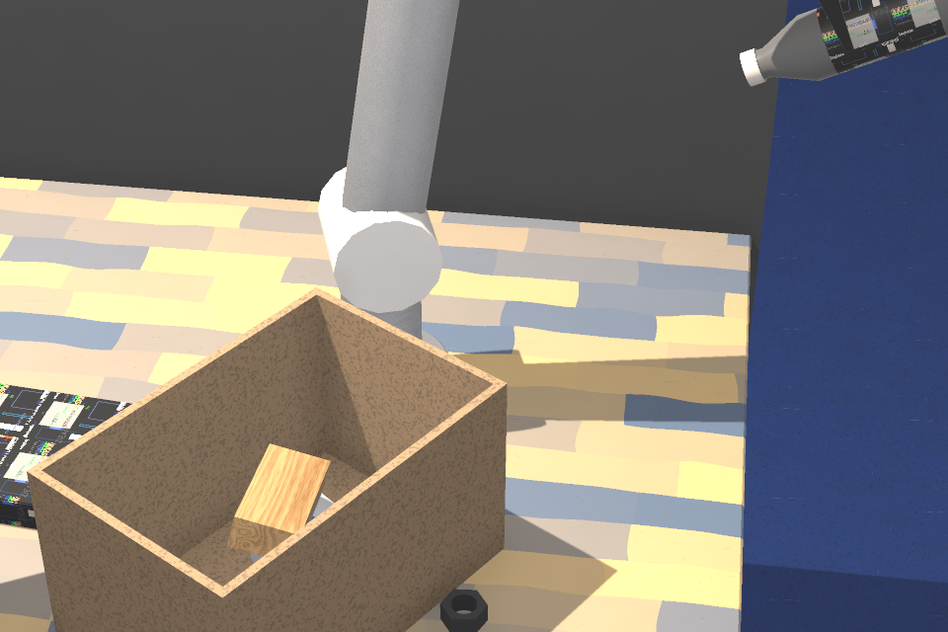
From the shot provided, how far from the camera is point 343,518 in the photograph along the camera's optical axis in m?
1.283

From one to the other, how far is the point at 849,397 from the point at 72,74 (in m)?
1.645

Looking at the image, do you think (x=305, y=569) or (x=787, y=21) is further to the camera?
(x=787, y=21)

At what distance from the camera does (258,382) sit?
1470 mm

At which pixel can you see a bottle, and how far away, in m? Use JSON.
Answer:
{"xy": [868, 35], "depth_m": 1.508}

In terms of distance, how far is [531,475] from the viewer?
156.5 centimetres

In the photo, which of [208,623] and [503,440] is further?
[503,440]

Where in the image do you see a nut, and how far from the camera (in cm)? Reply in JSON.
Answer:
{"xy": [463, 603], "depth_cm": 143.0}

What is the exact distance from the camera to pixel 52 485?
129.5 centimetres

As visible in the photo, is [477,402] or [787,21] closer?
[477,402]

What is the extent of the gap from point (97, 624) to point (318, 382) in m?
0.294

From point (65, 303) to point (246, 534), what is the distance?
541 millimetres

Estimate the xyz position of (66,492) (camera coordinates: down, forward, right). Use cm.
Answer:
(12.4, 128.9, -28.7)

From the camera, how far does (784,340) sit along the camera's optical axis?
10.548ft

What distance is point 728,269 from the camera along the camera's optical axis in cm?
182.2

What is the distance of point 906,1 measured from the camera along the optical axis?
149.5 cm

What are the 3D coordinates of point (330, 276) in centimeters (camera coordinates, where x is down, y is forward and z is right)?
(-4.0, 180.9, -14.2)

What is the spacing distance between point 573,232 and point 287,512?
636mm

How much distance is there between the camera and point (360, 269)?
4.981 feet
